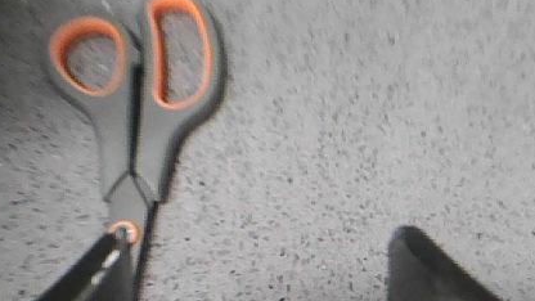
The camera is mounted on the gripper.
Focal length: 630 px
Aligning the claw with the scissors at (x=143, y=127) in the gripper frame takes 4.6 cm left and 2.8 cm down.
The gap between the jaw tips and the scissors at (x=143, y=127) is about 14.7 cm.
